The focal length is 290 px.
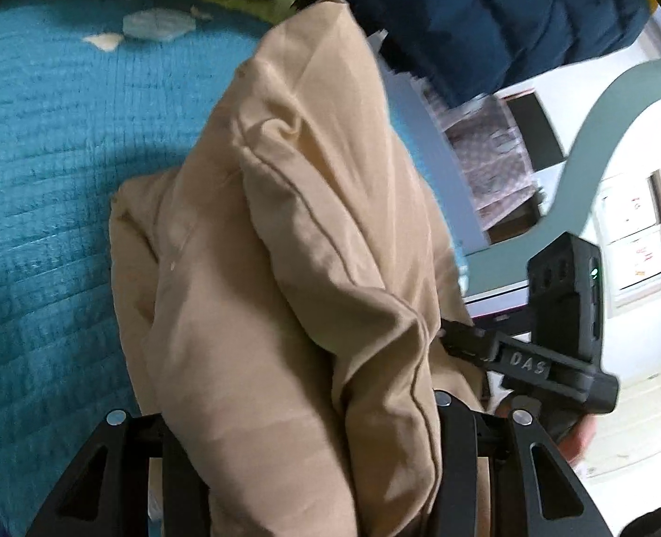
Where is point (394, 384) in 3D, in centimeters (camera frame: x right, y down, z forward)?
(1.5, 2.6, 6.2)

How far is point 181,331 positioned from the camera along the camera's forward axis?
0.063 metres

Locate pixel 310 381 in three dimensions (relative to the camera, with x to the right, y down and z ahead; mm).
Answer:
(-5, 28, 69)

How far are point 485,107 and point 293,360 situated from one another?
75.1 cm

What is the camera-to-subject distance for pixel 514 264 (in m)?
0.603

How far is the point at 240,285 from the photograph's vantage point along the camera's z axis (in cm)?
7.4

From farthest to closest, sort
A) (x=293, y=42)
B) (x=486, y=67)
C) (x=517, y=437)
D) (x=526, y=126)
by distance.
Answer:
(x=526, y=126) → (x=486, y=67) → (x=293, y=42) → (x=517, y=437)

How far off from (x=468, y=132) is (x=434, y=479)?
0.752 metres

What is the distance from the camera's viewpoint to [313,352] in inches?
2.90

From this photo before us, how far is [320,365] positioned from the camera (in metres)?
0.073

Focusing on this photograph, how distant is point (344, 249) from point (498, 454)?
0.250 feet

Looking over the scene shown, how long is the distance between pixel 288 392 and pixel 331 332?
0.060 ft

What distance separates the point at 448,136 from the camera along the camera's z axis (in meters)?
0.641

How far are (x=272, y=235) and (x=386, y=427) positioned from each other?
0.055 m

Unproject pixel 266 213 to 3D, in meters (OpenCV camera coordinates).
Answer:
(-0.017, -0.014, 0.074)

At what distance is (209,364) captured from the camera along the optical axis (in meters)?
0.061

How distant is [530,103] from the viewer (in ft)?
4.719

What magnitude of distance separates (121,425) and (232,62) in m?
0.259

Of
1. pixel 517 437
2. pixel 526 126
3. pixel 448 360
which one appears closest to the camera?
pixel 517 437

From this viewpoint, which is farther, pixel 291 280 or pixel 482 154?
pixel 482 154

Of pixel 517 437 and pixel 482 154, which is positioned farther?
pixel 482 154

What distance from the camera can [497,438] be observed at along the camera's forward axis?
6.6 cm

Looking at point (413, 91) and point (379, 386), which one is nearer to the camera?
point (379, 386)
